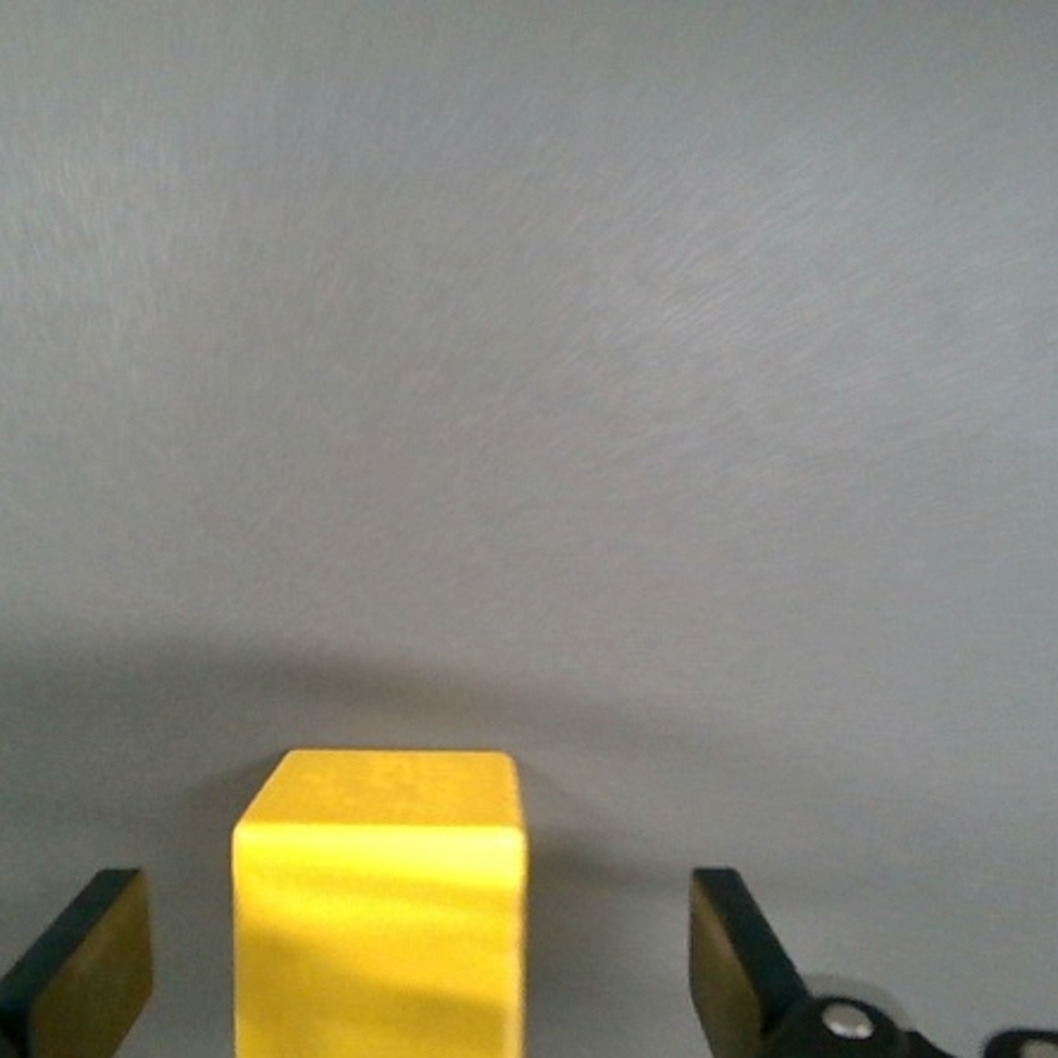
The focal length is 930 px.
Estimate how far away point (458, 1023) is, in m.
0.150
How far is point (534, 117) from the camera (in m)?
0.194
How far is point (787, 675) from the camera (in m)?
0.203
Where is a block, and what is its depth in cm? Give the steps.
Position in the image: (380, 954)
Endpoints: (234, 926), (525, 926)
Size in pixels = 525 - 234 = 291 px
True size ~ 4.7 cm
Depth = focal length * true size / size in pixels = 930 * 4.7 / 291 = 15.0 cm
